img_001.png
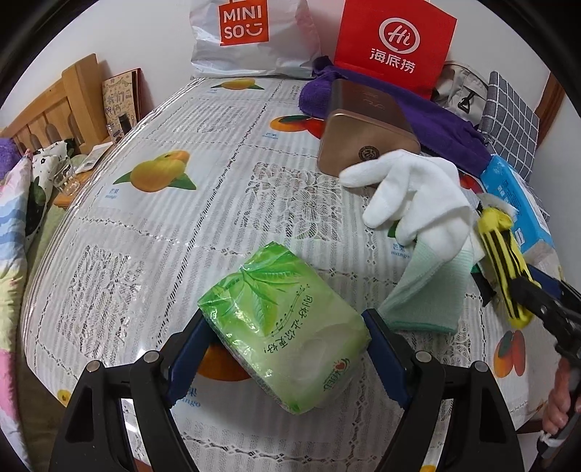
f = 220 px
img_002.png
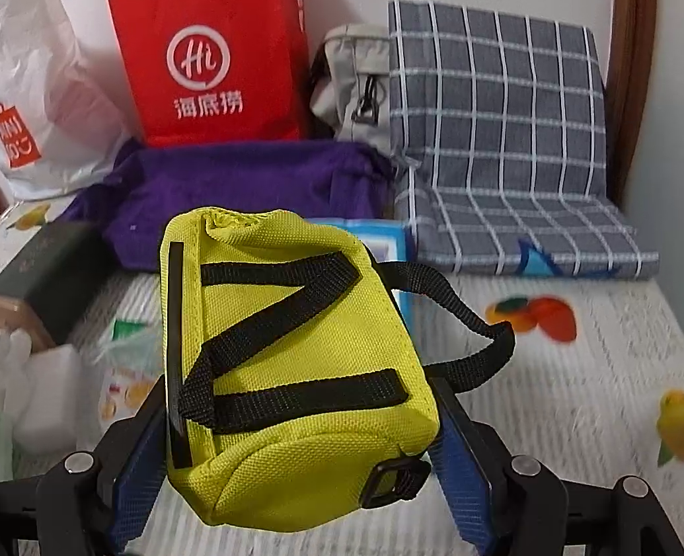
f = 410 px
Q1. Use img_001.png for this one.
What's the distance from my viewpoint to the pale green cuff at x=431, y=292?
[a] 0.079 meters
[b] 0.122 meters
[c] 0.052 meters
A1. [b] 0.122 meters

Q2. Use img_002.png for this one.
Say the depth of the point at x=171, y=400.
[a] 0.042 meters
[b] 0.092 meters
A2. [b] 0.092 meters

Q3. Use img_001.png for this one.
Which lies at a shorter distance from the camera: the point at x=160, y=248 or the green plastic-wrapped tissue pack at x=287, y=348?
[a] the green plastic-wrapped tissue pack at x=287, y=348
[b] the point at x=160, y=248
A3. [a] the green plastic-wrapped tissue pack at x=287, y=348

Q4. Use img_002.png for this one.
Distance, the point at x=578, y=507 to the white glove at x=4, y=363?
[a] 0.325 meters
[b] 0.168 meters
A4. [a] 0.325 meters

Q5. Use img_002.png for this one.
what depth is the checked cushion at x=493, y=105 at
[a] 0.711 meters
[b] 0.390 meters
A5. [b] 0.390 meters

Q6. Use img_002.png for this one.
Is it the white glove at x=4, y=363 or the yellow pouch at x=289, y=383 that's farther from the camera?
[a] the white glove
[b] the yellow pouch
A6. [a] the white glove

